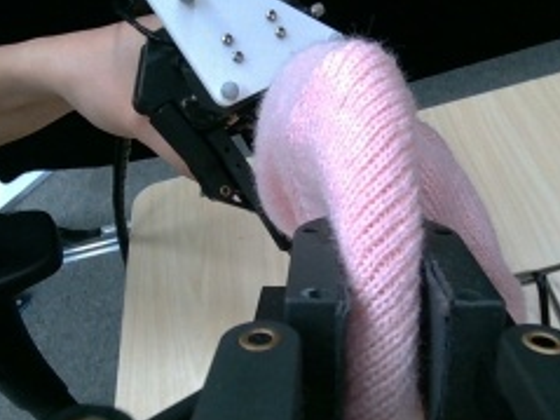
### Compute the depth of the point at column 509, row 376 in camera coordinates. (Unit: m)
approximately 0.06m

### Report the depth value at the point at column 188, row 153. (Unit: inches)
approximately 10in

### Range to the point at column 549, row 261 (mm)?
approximately 368mm

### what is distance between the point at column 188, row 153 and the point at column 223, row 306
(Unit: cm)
approximately 20cm

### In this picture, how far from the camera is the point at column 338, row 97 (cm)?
approximately 9cm

